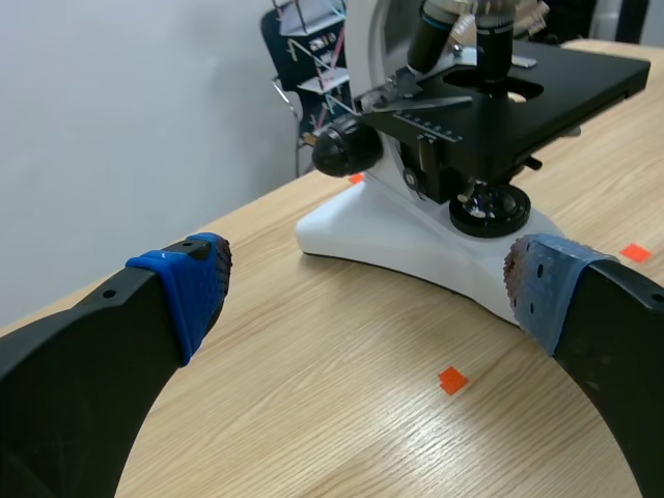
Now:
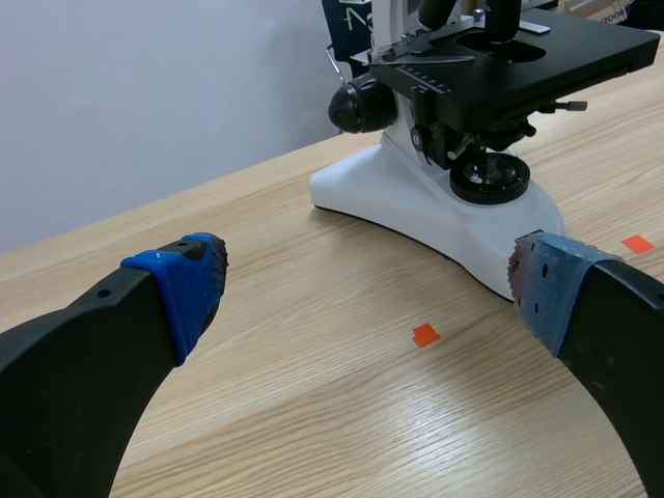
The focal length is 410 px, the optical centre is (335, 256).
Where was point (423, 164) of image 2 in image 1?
[417, 200]
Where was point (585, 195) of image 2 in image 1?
[572, 208]
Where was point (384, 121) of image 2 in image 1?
[370, 162]
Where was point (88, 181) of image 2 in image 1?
[39, 245]
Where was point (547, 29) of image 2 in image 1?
[534, 62]
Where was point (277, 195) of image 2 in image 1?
[260, 244]
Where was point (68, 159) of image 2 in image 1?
[14, 225]
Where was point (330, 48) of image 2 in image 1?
[276, 79]
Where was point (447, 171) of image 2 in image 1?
[444, 206]
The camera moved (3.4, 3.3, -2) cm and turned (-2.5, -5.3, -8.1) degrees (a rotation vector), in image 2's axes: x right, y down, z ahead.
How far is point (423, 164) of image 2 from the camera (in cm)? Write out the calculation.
In image 1: (417, 200)
Lens distortion: small
Corrected for the turn = (417, 200) rotated by (2.5, 5.3, 8.1) degrees = (467, 195)
Shift in x = 467 - 423 = 44 px
Pixels from centre = 467 - 335 = 132 px
Depth = (focal length * move right - pixels from centre * move ahead) / shift = (410 * 3.4 - 132 * (-2)) / 44 = (1394 - (-264)) / 44 = 1658 / 44 = 37.7 cm
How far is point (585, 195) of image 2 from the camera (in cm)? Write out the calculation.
In image 1: (572, 208)
Lens distortion: small
Corrected for the turn = (572, 208) rotated by (2.5, 5.3, 8.1) degrees = (633, 225)
Shift in x = 633 - 585 = 48 px
Pixels from centre = 633 - 335 = 298 px
Depth = (focal length * move right - pixels from centre * move ahead) / shift = (410 * 3.4 - 298 * (-2)) / 48 = (1394 - (-596)) / 48 = 1990 / 48 = 41.5 cm
